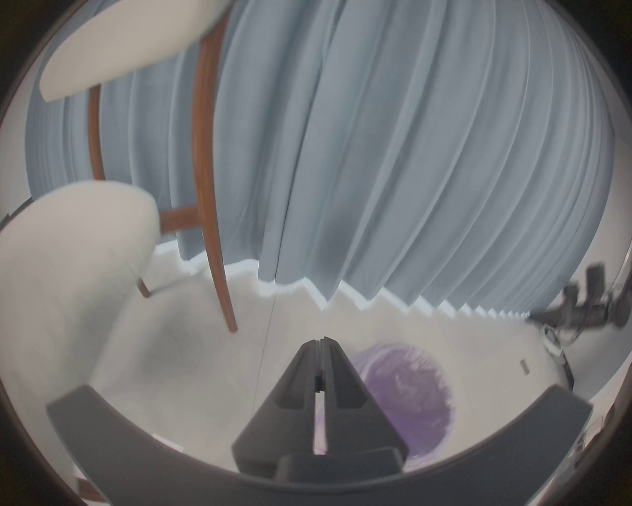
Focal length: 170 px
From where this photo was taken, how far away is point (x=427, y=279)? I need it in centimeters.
58.9 centimeters
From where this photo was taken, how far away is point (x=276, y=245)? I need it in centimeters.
51.3 centimeters
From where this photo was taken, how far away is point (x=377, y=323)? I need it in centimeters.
62.2 centimeters
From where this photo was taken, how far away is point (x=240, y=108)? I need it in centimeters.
29.7 centimeters
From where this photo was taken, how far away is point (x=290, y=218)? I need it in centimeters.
45.8 centimeters
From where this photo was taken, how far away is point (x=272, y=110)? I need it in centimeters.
34.7 centimeters
